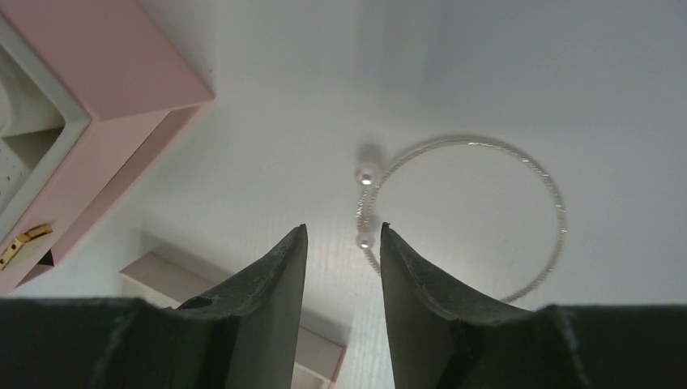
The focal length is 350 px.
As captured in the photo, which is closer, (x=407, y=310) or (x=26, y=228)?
(x=407, y=310)

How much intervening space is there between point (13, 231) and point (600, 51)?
0.960 ft

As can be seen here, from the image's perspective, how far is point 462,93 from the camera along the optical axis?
0.172 meters

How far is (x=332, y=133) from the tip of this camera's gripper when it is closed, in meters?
0.069

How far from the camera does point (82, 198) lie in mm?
195

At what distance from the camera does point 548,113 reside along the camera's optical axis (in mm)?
166

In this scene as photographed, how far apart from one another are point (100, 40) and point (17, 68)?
37 millimetres

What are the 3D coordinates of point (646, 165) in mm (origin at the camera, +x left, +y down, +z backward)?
(-142, -14, -163)

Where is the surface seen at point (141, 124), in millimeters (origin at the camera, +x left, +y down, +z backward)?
(98, -34, -165)

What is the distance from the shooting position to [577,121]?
0.538ft

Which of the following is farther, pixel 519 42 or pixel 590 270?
pixel 590 270

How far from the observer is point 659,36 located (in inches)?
5.73

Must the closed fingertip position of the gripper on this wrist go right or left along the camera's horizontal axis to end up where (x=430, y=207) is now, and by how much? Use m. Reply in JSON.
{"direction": "right", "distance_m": 0.049}

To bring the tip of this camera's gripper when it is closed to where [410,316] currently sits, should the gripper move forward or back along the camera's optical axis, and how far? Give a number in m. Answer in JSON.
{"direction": "back", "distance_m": 0.069}

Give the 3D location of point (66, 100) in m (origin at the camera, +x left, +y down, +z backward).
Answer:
(0.109, -0.036, -0.134)

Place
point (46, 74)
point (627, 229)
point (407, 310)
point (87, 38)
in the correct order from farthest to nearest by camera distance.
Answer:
point (627, 229) → point (87, 38) → point (46, 74) → point (407, 310)

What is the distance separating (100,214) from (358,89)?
0.220 m

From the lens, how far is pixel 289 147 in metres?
0.205

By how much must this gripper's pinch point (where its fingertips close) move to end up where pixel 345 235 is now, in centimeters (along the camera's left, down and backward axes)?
(-0.1, 0.8, -6.8)

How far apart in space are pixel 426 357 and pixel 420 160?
0.443ft

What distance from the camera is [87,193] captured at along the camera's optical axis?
0.194 meters

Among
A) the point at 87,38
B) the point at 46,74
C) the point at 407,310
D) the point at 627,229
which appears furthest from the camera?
the point at 627,229

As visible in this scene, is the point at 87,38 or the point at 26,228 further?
the point at 26,228

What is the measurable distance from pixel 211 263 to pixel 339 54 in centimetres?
17.1

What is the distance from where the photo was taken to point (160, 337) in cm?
3.7

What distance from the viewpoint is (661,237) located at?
172mm

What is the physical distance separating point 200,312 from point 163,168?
0.200m
